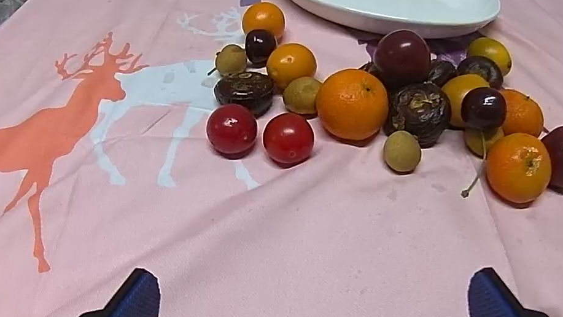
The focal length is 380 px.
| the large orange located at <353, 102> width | 4.4 centimetres |
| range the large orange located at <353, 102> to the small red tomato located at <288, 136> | 4.4 centimetres |
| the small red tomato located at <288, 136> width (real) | 3.0 centimetres |
